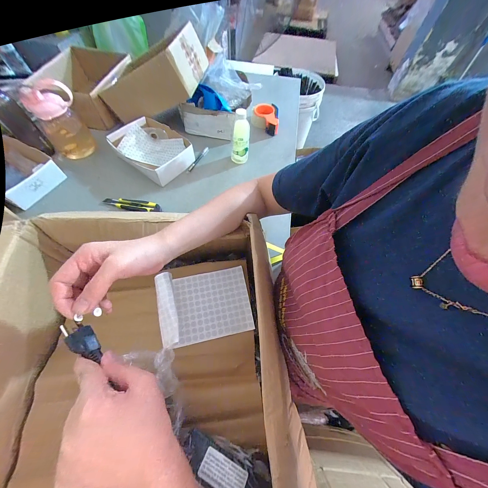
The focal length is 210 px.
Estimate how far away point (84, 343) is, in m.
0.24
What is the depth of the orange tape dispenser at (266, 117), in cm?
83.5
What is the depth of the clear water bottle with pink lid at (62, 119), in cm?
66.7
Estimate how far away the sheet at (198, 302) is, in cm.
39.2
